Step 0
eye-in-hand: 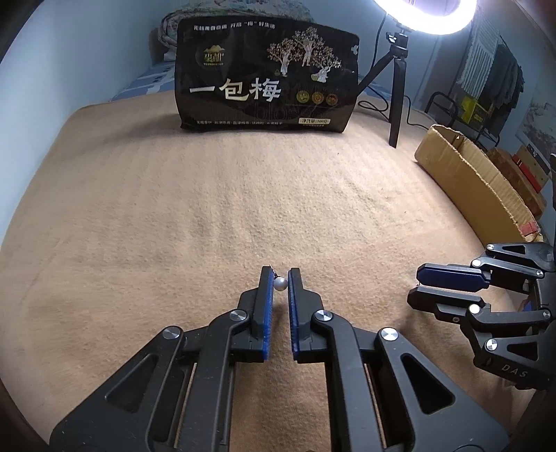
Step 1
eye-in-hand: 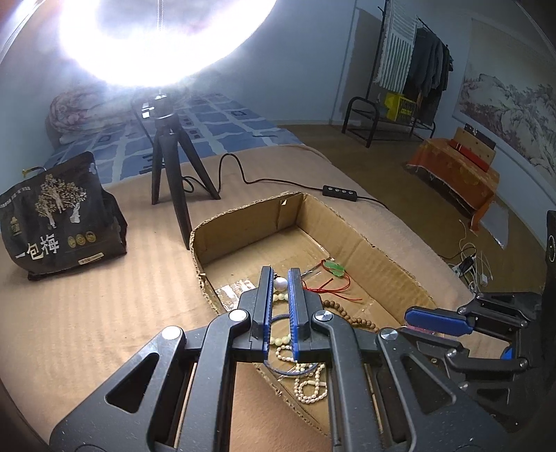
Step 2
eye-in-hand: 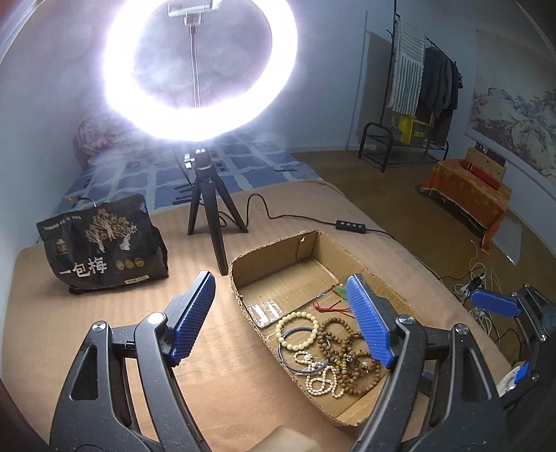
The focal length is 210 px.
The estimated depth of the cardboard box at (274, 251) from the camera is 0.326m.
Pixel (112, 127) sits 0.698m from the camera.
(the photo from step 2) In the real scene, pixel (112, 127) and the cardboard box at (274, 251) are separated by 0.964m, point to point.
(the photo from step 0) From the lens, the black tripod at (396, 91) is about 0.265m away.
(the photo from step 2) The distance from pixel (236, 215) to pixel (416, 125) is 2.134m.
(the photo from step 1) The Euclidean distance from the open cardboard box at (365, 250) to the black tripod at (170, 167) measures 0.259m.
